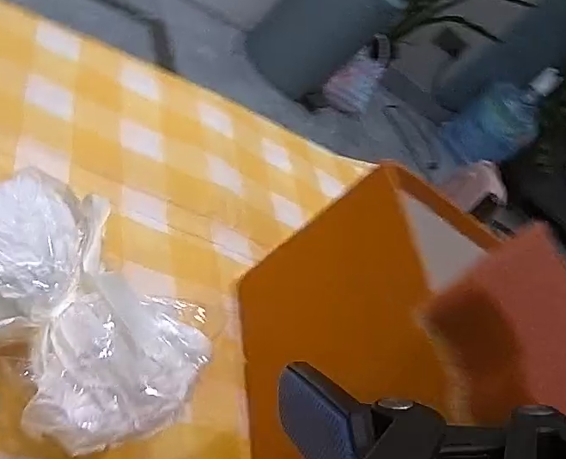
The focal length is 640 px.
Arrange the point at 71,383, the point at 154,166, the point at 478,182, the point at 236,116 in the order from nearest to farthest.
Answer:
the point at 71,383, the point at 154,166, the point at 236,116, the point at 478,182

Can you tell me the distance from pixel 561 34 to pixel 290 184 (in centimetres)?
242.9

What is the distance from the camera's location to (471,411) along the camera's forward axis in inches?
7.53

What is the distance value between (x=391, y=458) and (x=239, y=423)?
207 millimetres

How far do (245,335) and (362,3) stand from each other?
1.369 m

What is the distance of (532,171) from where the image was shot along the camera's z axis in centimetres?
267.2

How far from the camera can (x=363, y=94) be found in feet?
6.210

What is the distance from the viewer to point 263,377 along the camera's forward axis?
11.53 inches

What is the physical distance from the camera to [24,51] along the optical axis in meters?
0.323

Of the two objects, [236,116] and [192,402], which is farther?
[236,116]

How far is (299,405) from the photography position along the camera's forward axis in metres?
0.124

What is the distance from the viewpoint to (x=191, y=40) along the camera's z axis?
1498 mm

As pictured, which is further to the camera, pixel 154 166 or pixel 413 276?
pixel 154 166

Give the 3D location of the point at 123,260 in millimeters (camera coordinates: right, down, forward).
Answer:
(-73, 14, 287)

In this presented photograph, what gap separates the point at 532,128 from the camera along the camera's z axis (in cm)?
245.8

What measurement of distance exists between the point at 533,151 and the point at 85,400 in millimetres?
2761

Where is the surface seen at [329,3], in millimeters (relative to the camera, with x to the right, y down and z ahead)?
(133, -561, 1542)

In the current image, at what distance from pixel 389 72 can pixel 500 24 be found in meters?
0.496

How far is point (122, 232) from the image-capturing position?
0.976 feet

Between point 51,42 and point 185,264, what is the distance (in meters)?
0.155

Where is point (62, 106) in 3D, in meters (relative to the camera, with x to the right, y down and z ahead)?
(-0.114, -0.065, 0.318)

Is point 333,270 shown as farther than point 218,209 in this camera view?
No

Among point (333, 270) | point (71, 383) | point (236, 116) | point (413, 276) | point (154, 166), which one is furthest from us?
point (236, 116)
